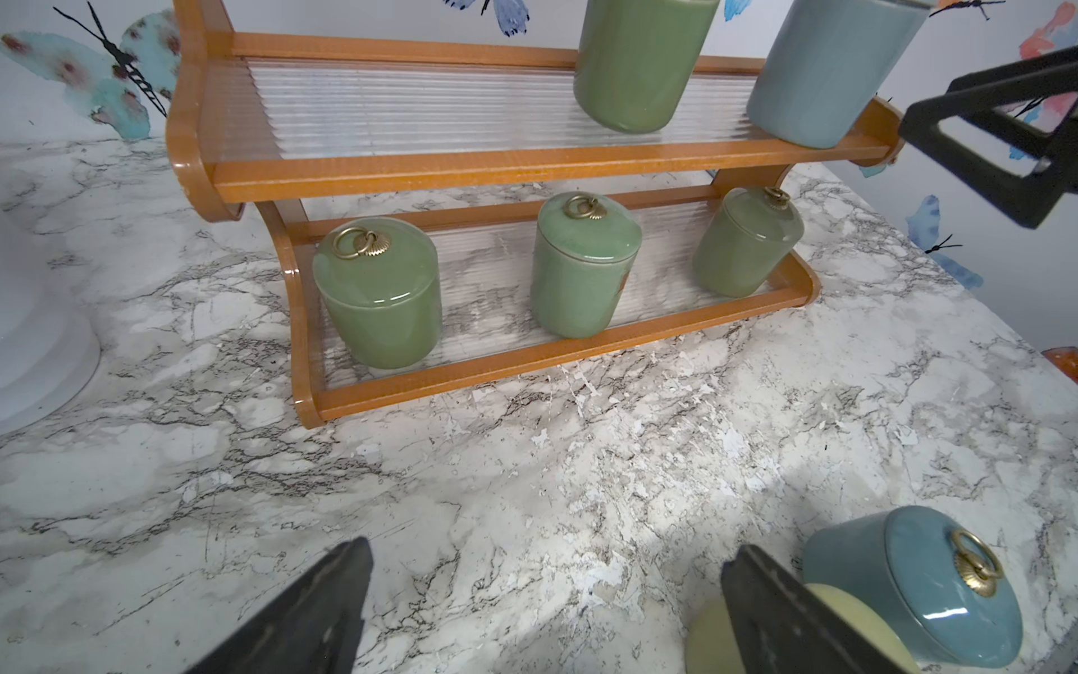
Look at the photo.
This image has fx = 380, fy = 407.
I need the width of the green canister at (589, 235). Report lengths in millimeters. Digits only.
72
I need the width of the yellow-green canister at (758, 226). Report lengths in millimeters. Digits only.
71
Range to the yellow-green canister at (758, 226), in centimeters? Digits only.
33.2
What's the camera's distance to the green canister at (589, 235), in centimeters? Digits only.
26.7
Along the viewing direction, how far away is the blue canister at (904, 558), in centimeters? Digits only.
21.3
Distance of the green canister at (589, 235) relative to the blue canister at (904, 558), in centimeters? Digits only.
25.7
